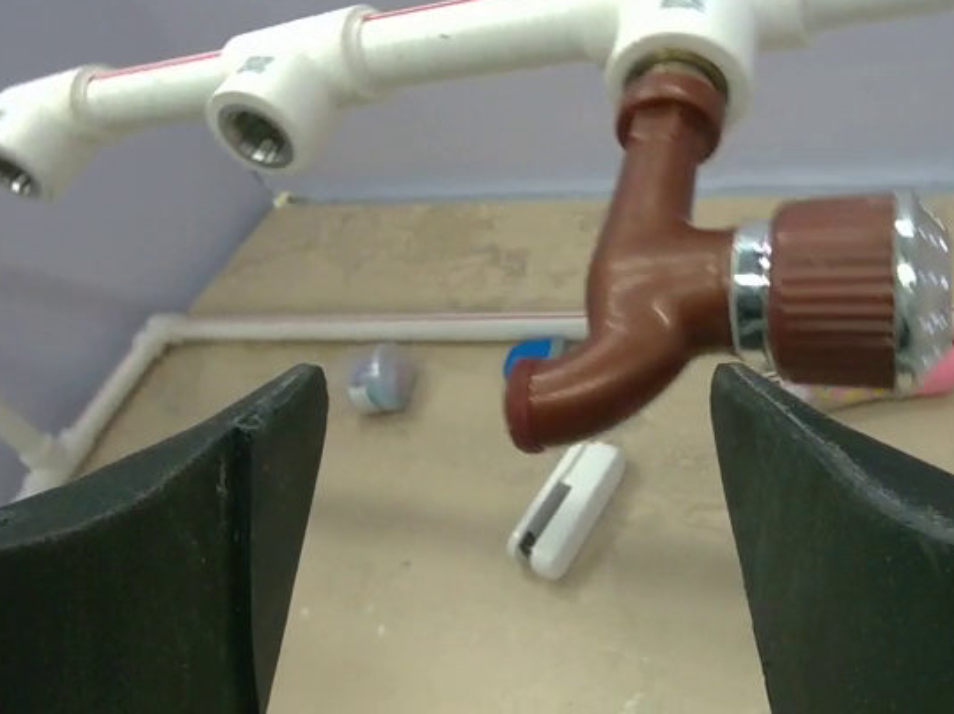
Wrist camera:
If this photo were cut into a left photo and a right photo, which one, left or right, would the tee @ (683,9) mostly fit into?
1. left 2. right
2.
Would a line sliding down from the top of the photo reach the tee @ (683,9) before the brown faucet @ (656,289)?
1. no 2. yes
2.
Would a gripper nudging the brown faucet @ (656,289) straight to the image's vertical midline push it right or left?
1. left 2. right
1.
